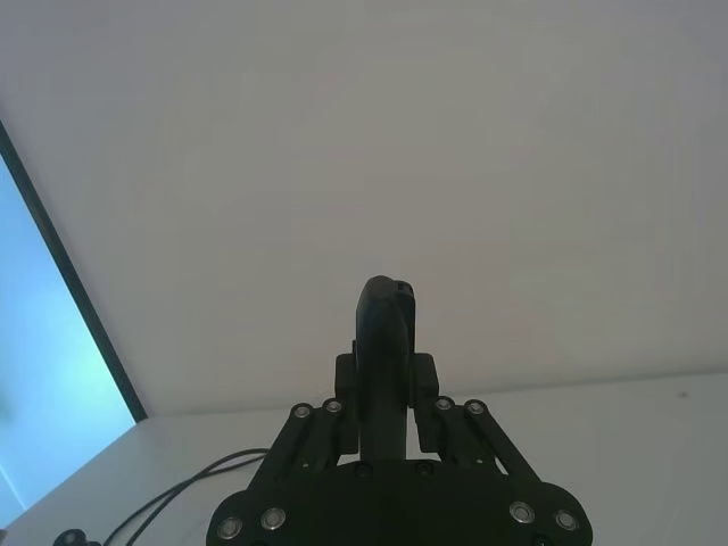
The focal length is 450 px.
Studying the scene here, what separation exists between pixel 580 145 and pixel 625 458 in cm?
31.2

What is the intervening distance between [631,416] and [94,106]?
76.8 cm

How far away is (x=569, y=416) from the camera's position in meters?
0.485

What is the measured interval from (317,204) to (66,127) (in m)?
0.394

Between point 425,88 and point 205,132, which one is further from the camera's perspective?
point 205,132

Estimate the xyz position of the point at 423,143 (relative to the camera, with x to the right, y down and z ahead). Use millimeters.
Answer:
(66, -148, 513)

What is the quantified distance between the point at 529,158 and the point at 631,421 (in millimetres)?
294

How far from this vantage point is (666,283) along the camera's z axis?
49.0 centimetres

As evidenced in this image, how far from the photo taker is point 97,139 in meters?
0.634

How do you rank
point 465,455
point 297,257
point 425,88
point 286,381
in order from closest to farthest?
1. point 465,455
2. point 425,88
3. point 297,257
4. point 286,381

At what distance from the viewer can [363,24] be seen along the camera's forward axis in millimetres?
479

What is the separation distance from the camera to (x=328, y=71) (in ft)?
1.665

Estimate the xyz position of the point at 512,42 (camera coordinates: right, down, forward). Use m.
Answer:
(0.148, -0.234, 0.449)

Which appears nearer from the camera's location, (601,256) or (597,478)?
(597,478)

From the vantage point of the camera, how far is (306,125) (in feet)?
1.777

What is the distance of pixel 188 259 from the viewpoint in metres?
0.678

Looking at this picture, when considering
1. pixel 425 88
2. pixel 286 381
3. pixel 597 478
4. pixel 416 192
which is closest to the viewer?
pixel 597 478

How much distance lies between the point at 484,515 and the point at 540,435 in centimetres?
41.9

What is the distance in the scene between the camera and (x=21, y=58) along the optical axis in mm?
612

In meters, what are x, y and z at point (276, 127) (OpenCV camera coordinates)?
(-0.111, -0.180, 0.552)

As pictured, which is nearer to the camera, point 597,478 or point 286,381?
point 597,478

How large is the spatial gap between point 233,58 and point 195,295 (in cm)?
35.4

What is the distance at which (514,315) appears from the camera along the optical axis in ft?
1.828
